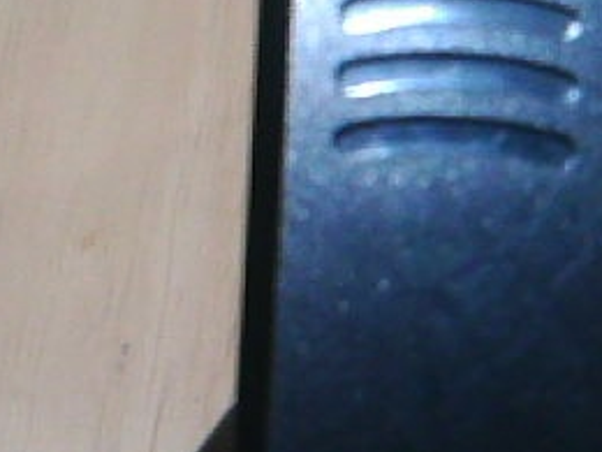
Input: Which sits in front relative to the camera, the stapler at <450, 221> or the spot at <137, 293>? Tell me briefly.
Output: The stapler at <450, 221>, I think.
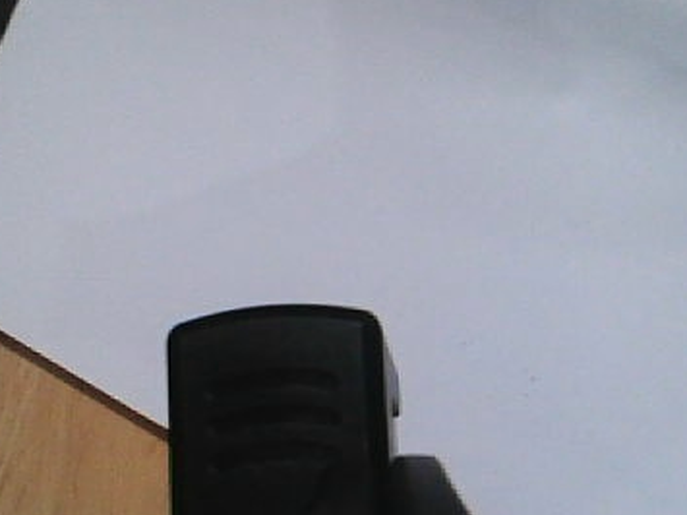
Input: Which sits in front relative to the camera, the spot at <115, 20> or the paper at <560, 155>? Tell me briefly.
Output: The paper at <560, 155>, I think.
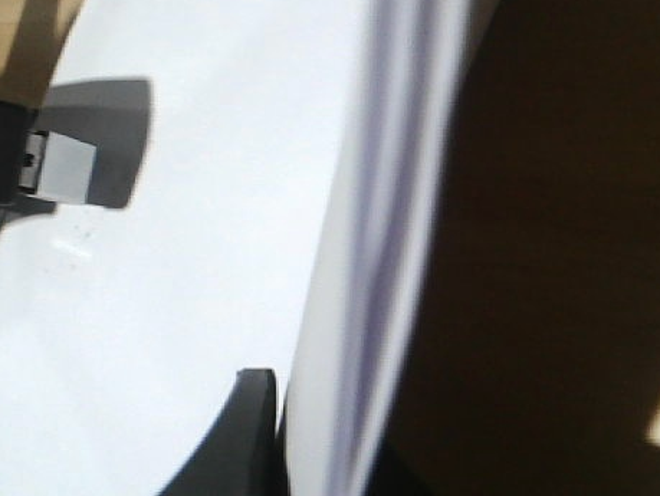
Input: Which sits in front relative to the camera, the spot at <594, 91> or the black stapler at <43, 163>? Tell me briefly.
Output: The spot at <594, 91>, I think.
